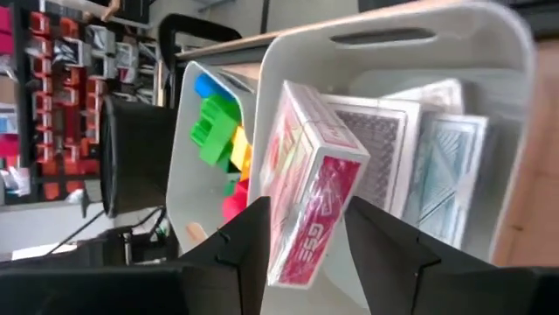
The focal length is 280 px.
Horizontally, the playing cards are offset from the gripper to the right.
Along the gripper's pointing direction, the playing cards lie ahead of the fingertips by 1.1 inches.
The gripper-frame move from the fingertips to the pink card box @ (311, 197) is 0.0 inches right, 0.2 inches up and 0.0 inches back.
